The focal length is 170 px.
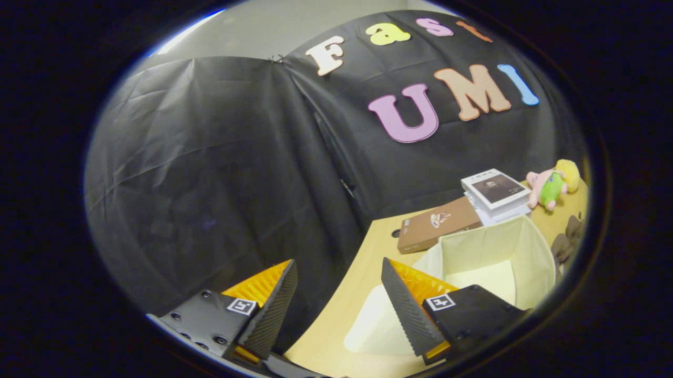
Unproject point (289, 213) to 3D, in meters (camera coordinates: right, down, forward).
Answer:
(-0.203, 0.083, 0.668)

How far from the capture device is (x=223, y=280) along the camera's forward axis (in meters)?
0.388

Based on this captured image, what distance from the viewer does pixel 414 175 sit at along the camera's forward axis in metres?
0.854

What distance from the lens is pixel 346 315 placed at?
324mm

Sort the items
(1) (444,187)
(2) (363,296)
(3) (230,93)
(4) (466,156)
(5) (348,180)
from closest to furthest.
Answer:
1. (2) (363,296)
2. (3) (230,93)
3. (4) (466,156)
4. (1) (444,187)
5. (5) (348,180)

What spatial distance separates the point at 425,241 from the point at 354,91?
91.7 cm

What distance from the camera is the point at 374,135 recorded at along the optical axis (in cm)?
86.8

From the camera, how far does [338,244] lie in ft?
2.852

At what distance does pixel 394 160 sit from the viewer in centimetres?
87.4

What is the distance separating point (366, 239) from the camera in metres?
0.715

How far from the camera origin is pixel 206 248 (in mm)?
385

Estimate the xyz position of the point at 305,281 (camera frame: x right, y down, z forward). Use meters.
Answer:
(-0.146, 0.410, 0.630)

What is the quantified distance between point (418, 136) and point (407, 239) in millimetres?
594

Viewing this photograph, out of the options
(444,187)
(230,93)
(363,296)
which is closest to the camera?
(363,296)

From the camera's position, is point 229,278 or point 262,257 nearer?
point 229,278

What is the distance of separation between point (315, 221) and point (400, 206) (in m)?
0.505

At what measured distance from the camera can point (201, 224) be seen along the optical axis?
39.3 centimetres

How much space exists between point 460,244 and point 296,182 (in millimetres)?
652

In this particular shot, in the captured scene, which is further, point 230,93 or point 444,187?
point 444,187

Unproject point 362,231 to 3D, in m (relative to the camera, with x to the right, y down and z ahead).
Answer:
(0.128, 0.240, 0.979)

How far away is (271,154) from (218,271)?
0.551 metres

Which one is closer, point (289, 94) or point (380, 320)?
point (380, 320)

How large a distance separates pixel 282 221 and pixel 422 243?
0.507m
